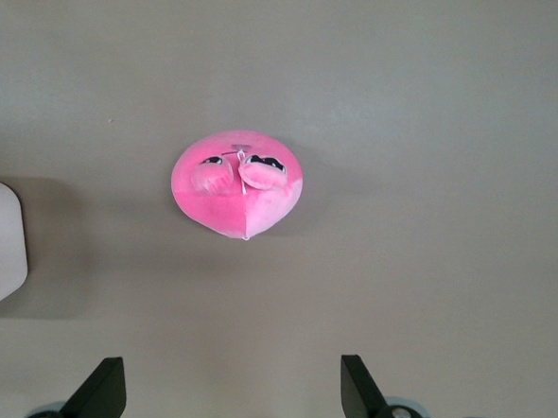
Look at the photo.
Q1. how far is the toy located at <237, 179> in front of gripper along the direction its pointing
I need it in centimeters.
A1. About 29.3 centimeters.

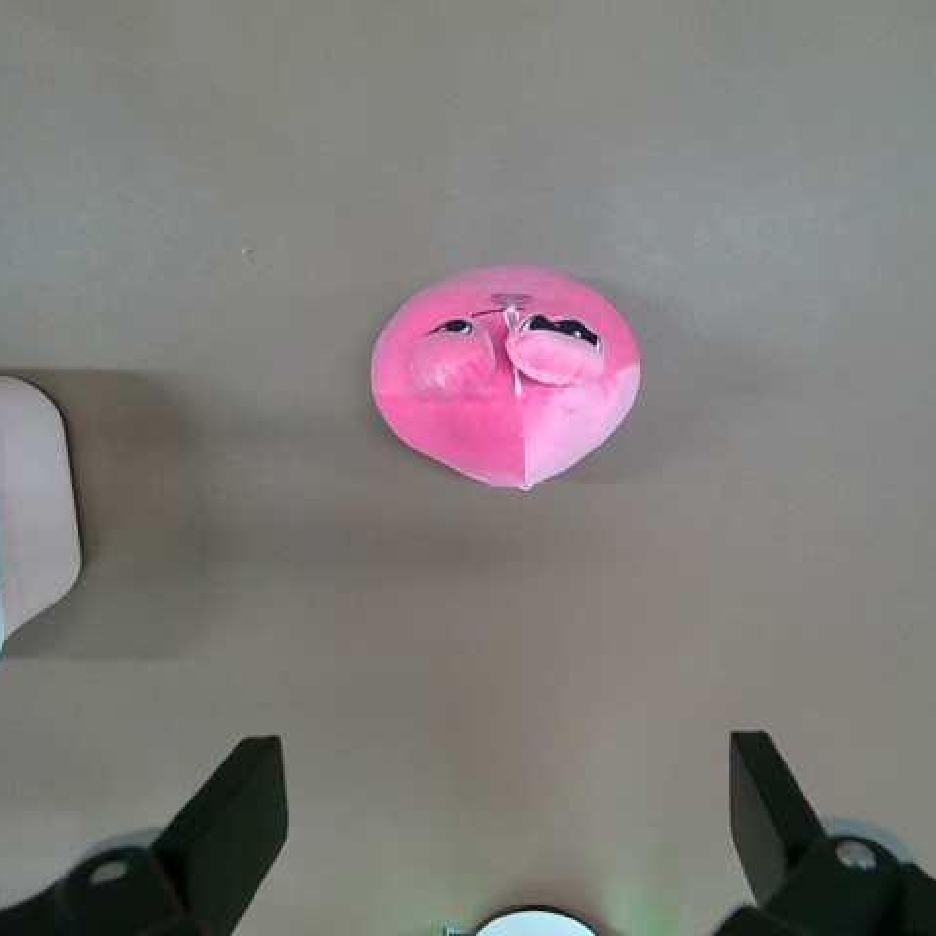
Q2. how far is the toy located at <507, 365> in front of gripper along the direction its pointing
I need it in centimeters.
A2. About 29.7 centimeters.

